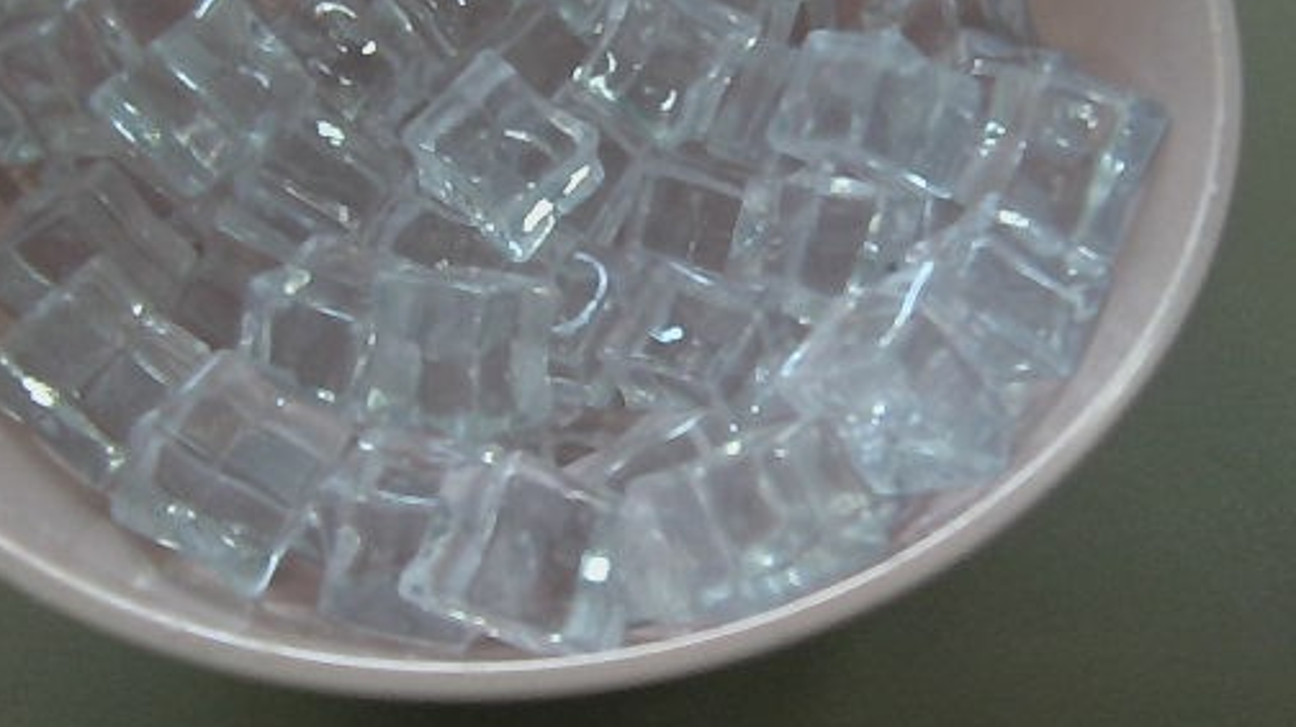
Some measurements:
### What depth does the camera see the ice seen at (88, 358) at?
(A) 0.178 m (B) 0.053 m (C) 0.097 m (D) 0.029 m
(A)

### Set the gripper width for the ice seen at (88, 358): how wide is it?
0.023 m

